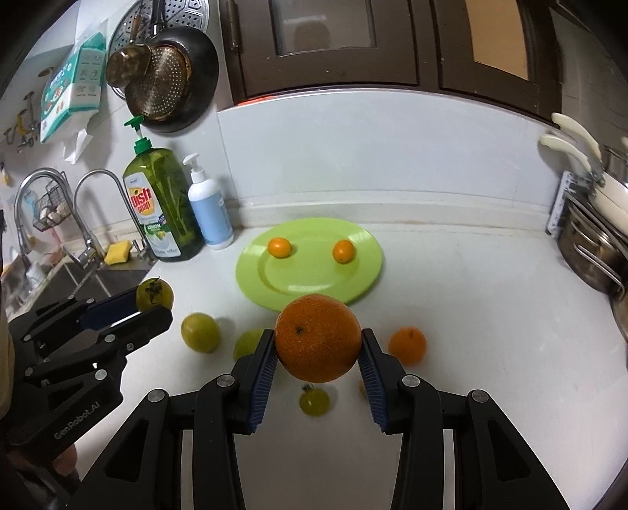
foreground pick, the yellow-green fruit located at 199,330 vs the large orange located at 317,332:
the large orange
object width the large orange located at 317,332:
39mm
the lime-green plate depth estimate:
351mm
